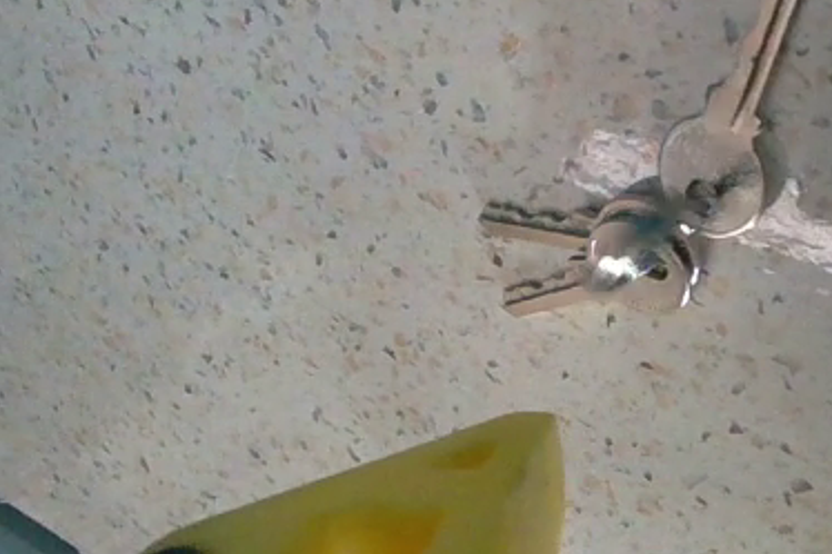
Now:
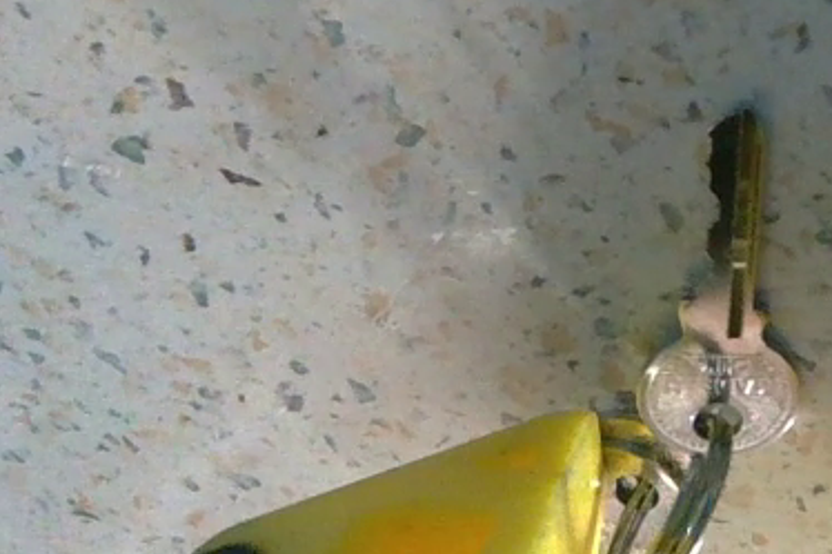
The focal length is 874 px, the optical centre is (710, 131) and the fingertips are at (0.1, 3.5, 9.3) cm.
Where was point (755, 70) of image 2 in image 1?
out of view
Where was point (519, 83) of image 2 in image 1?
out of view
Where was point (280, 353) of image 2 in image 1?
[433, 63]
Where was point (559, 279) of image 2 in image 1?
[639, 58]
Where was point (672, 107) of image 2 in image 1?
out of view
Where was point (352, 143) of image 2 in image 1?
out of view
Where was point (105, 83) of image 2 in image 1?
out of view
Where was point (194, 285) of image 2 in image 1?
out of view
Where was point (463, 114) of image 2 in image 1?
out of view
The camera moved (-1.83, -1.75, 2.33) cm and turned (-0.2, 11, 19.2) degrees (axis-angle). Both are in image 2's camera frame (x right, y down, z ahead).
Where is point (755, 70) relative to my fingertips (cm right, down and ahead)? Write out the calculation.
Same point in image 1: out of view, so can't triangulate
Depth by eye ≈ 7.4 cm
Right of the camera = (x - centre x) · depth / focal length = (755 - 710) · 7.4 / 874 = 0.4 cm
Down from the camera = (y - centre y) · depth / focal length = (70 - 131) · 7.4 / 874 = -0.5 cm
From the fingertips = (right, down, depth) - fingertips = (0.4, -0.5, 7.4) - (0.1, 3.5, 9.3) = (0.3, -4.0, -1.9) cm
Would the fingertips close on that exact spot? no
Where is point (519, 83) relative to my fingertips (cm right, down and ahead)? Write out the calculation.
Same point in image 1: out of view, so can't triangulate
Depth by eye ≈ 7.8 cm
Right of the camera = (x - centre x) · depth / focal length = (519 - 710) · 7.8 / 874 = -1.7 cm
Down from the camera = (y - centre y) · depth / focal length = (83 - 131) · 7.8 / 874 = -0.4 cm
From the fingertips = (right, down, depth) - fingertips = (-1.7, -0.4, 7.8) - (0.1, 3.5, 9.3) = (-1.8, -3.9, -1.5) cm
Would the fingertips close on that exact spot? no
